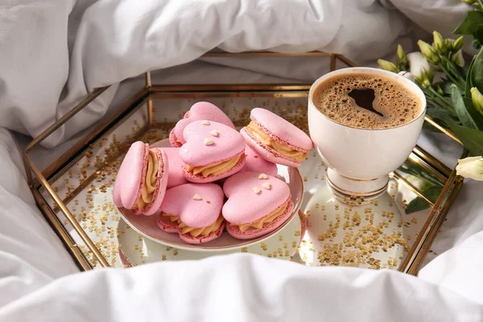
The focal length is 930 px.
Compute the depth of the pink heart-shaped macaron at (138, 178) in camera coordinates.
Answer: Approximately 693 mm.
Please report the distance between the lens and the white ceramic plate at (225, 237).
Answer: Approximately 712 mm.
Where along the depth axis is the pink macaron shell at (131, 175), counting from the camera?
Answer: Approximately 698 mm.
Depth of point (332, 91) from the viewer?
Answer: Approximately 769 mm.
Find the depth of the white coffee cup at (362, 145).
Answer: Approximately 719 mm.
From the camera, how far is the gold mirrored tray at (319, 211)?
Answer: Approximately 770 mm.
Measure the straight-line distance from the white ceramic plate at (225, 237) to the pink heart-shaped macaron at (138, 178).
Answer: Approximately 82 mm.
